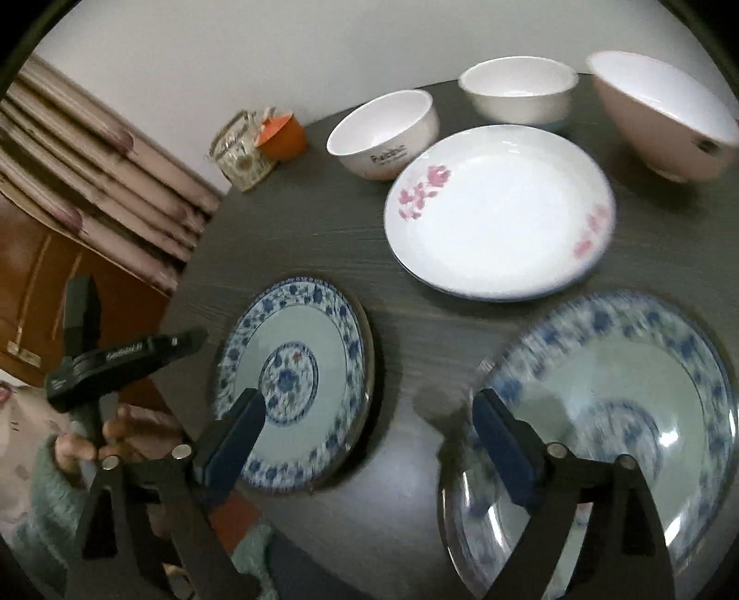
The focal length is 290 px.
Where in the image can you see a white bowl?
(517, 93)

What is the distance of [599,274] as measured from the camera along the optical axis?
0.14 m

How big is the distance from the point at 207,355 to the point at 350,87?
1.591 feet

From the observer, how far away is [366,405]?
0.557 feet

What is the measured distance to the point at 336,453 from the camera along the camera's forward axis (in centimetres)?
17.0

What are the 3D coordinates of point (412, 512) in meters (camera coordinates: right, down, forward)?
(0.025, 0.121, 0.144)

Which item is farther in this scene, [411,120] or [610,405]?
[411,120]

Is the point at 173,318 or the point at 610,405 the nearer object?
the point at 610,405

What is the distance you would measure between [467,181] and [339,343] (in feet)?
0.55

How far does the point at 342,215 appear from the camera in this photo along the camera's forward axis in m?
0.29

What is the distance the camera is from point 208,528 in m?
0.04

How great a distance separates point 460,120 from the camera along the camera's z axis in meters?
0.27

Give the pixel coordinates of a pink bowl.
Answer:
[661,116]

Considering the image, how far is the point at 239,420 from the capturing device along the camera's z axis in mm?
87

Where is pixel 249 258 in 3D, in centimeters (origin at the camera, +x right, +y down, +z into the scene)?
(-16.2, -7.4, 35.7)

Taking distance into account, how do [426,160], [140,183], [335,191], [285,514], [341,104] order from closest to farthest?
[285,514]
[426,160]
[335,191]
[341,104]
[140,183]

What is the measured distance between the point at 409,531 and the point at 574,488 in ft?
0.42

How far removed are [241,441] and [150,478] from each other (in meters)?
0.04

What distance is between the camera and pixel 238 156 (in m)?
0.42
